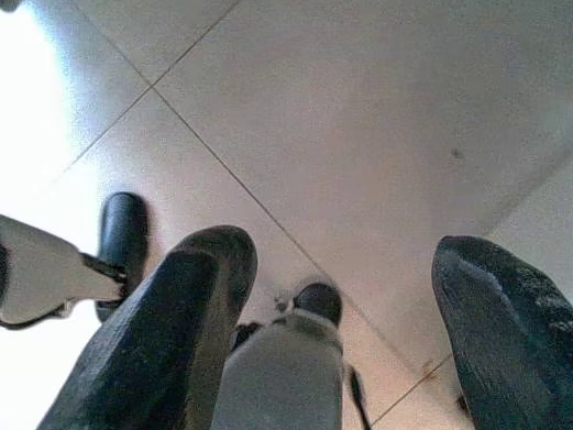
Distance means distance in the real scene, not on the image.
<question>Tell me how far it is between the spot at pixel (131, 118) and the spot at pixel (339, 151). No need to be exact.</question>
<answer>31 centimeters</answer>
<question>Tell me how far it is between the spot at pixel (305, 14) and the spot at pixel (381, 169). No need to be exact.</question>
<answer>24 centimeters</answer>
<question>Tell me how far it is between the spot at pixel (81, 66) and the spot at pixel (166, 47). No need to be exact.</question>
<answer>13 centimeters</answer>
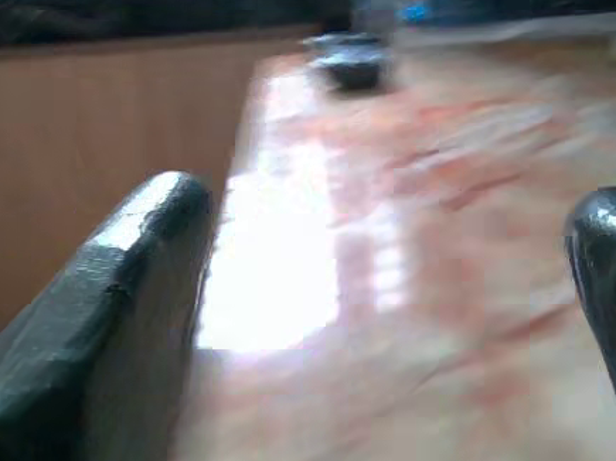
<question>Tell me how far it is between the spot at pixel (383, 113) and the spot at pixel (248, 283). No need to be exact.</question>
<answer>28 centimeters</answer>
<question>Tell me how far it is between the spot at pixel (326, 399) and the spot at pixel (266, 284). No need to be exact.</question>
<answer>8 centimeters</answer>
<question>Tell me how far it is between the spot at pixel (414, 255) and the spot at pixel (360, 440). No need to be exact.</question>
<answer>12 centimeters</answer>
